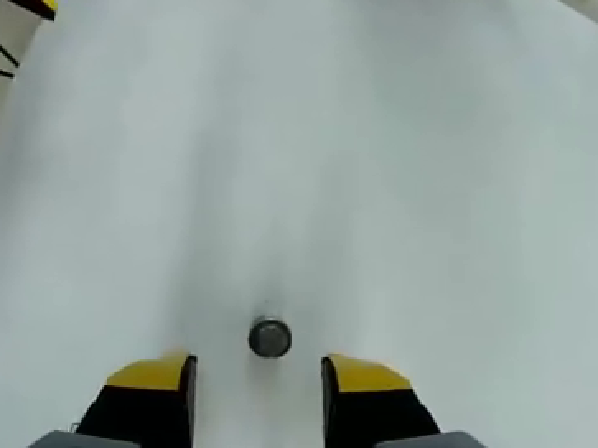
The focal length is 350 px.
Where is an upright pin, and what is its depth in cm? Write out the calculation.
Location: (269, 338)
Edge pixels: (247, 338), (290, 338)
Apparent span = 290 - 247 = 43 px
Real span ≈ 1.5 cm
Distance from the camera = focal length · real span / apparent span = 350 · 1.5 / 43 = 12.2 cm
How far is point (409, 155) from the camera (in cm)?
19.5
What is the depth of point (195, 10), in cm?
22.9
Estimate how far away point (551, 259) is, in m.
0.174
